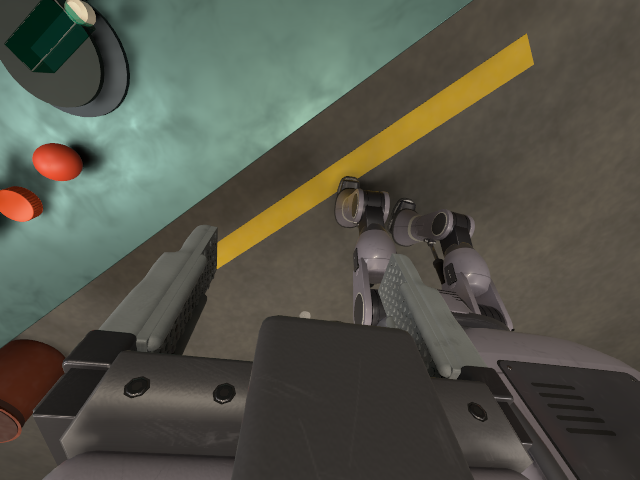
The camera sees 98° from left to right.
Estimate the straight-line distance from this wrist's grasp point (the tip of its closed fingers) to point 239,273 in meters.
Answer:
1.45

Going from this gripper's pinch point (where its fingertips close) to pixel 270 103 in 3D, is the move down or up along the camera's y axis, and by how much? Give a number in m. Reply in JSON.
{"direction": "up", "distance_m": 0.219}

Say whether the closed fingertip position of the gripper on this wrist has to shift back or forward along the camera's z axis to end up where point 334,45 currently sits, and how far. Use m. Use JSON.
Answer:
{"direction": "forward", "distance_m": 0.234}

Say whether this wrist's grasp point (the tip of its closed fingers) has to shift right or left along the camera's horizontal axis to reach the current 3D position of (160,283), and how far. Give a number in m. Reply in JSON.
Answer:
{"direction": "left", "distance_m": 0.048}

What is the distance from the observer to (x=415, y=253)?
1.52m

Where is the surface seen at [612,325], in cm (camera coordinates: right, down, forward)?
(196.9, 57.6, 187.6)

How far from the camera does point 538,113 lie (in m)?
1.20

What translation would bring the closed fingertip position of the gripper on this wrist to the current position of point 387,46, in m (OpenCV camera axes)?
(0.104, -0.286, 0.237)

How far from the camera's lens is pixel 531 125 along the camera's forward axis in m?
1.23

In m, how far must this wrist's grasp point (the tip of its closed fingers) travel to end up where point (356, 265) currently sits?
0.62

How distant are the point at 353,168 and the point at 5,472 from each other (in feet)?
12.74

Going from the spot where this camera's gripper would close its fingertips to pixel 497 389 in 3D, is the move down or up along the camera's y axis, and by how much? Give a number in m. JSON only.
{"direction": "down", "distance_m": 0.034}

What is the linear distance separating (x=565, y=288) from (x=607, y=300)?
341mm

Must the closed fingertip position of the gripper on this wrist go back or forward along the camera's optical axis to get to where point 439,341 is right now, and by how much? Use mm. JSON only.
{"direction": "back", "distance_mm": 55}

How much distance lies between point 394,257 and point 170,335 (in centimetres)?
11.1

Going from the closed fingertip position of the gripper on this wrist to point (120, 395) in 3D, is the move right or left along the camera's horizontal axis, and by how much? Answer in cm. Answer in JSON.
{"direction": "left", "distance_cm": 3.1}

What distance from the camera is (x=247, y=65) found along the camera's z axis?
39.8cm

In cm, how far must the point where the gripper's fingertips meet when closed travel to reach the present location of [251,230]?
129.3

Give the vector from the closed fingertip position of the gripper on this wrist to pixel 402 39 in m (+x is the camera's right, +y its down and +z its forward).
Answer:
(0.125, -0.294, 0.234)

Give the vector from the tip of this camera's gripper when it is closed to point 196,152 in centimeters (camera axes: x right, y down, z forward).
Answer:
(-19.1, -15.4, 29.4)
